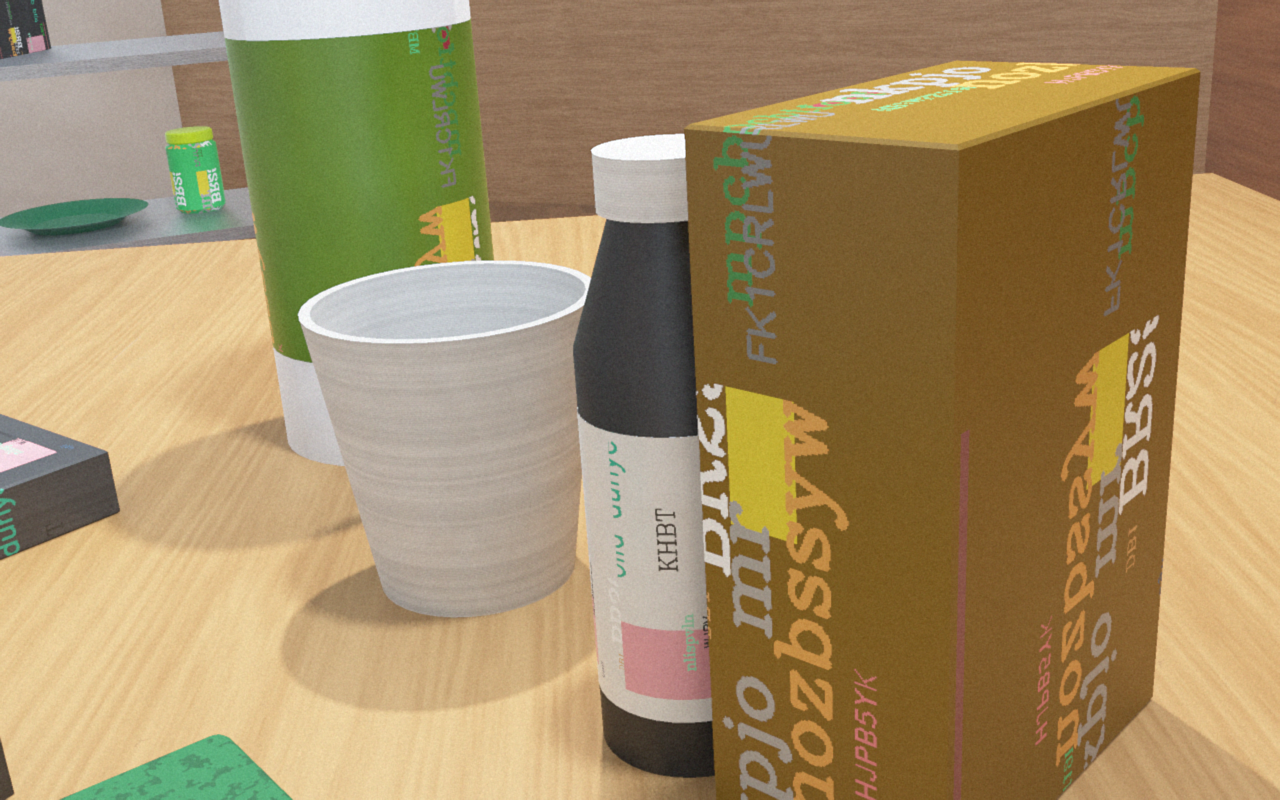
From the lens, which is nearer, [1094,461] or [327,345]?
[1094,461]

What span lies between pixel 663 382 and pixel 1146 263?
10.3 centimetres

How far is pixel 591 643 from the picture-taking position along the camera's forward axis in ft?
1.253

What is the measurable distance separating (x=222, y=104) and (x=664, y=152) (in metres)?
4.465

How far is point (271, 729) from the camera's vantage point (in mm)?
351

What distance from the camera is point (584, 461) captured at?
12.21 inches

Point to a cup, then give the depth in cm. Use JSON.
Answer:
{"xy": [458, 426], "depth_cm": 37.1}

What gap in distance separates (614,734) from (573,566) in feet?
0.324

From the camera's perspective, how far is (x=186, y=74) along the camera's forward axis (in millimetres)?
4465

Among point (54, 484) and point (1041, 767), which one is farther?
point (54, 484)

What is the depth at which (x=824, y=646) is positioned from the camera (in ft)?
0.893

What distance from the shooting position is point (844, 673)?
27.1 cm

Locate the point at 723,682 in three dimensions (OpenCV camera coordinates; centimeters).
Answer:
(1.8, 6.0, 29.5)

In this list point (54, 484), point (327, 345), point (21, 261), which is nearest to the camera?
point (327, 345)

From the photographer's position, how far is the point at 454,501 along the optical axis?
15.03 inches

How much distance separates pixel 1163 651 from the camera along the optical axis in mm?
360

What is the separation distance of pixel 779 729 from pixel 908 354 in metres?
0.092

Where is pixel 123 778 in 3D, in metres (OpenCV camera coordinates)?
(-0.103, 0.076, 0.277)
